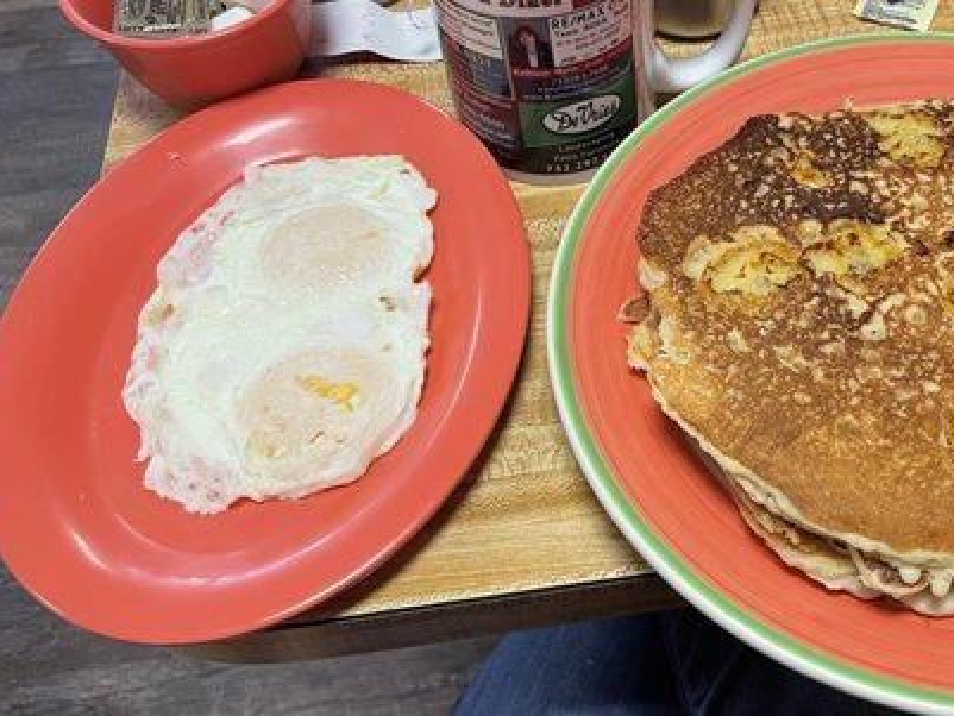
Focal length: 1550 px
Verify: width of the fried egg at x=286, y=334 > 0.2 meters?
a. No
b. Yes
a.

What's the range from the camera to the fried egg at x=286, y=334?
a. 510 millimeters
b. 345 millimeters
a.

